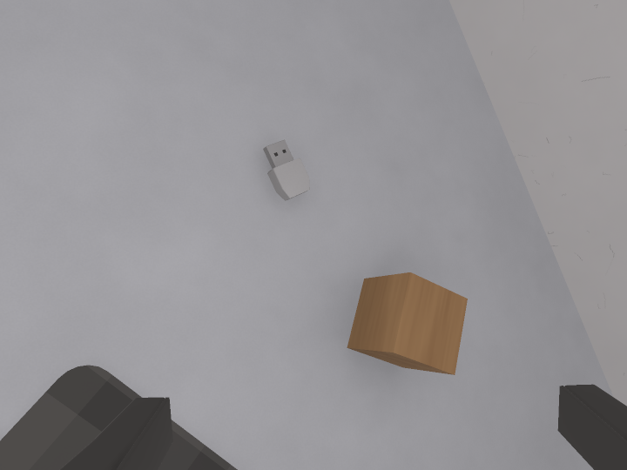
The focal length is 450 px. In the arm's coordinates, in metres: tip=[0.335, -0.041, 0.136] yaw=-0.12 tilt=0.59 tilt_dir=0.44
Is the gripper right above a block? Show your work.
Block: at (408, 323)
Where the gripper would land: (241, 375)
Offset right in the picture ≈ 0.070 m
Offset up in the picture ≈ 0.022 m
Picture right, in the arm's axes = (cos(yaw), sin(yaw)) = (cos(-0.12), sin(-0.12)) = (0.993, -0.120)
Picture up, in the arm's axes = (-sin(yaw), cos(yaw)) = (0.120, 0.993)
Move = offset right × picture right + offset up × picture up = 0.070 × (0.993, -0.120) + 0.022 × (0.120, 0.993) = (0.072, 0.013) m
New position = tip + move = (0.335, -0.041) + (0.072, 0.013) = (0.407, -0.028) m
Length of the move = √(0.072² + 0.013²) = 0.073 m
Lined up (within 0.02 m)? 0.073 ≥ 0.02, so no
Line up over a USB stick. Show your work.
USB stick: at (286, 171)
Where the gripper would land: (241, 375)
Offset right in the picture ≈ 0.022 m
Offset up in the picture ≈ 0.100 m
Picture right, in the arm's axes = (cos(yaw), sin(yaw)) = (cos(-0.12), sin(-0.12)) = (0.993, -0.120)
Picture up, in the arm's axes = (-sin(yaw), cos(yaw)) = (0.120, 0.993)
Move = offset right × picture right + offset up × picture up = 0.022 × (0.993, -0.120) + 0.100 × (0.120, 0.993) = (0.034, 0.097) m
New position = tip + move = (0.335, -0.041) + (0.034, 0.097) = (0.369, 0.056) m
Length of the move = √(0.034² + 0.097²) = 0.103 m
Lined up before the move (within 0.02 m)? 0.103 ≥ 0.02, so no
